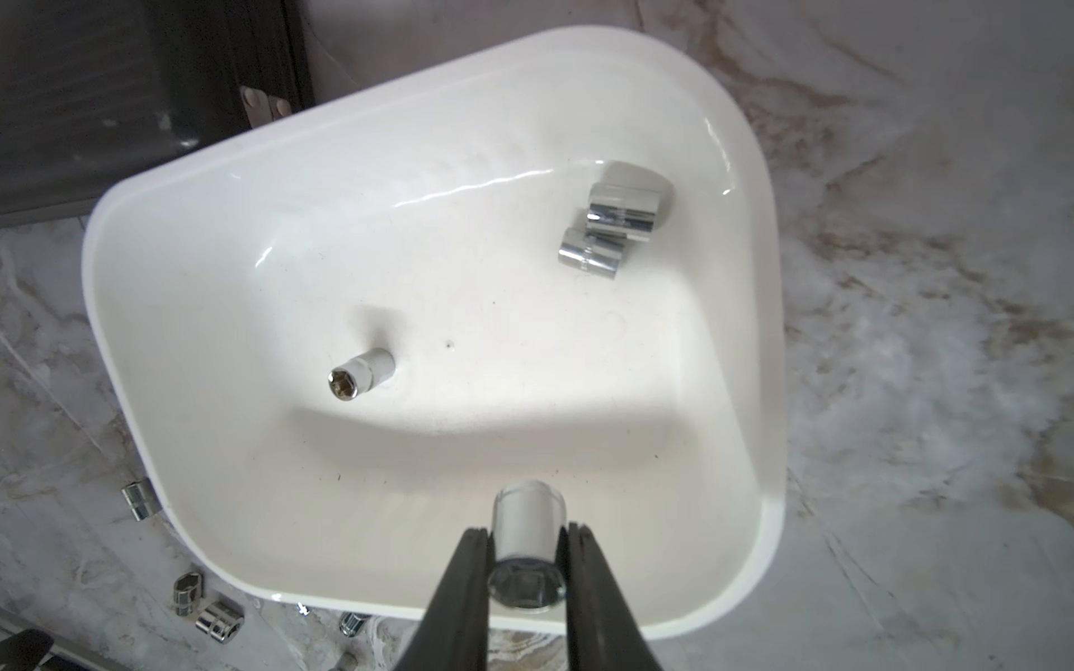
Suppose I rotate this shot 90° counterclockwise to make it portrait. Will the held socket at pixel (527, 515) sit lower or higher in the frame than the upright socket at pixel (359, 376)? Answer: higher
From the camera's view, the upright socket at pixel (359, 376) is on which side of the held socket at pixel (527, 515): left or right? Answer: left
For a time-of-flight sensor at the lens, would the held socket at pixel (527, 515) or the upright socket at pixel (359, 376) return its echo later? Answer the held socket at pixel (527, 515) or the upright socket at pixel (359, 376). Answer: the upright socket
Is it true that the held socket at pixel (527, 515) is closer to the camera than the upright socket at pixel (359, 376)? Answer: yes
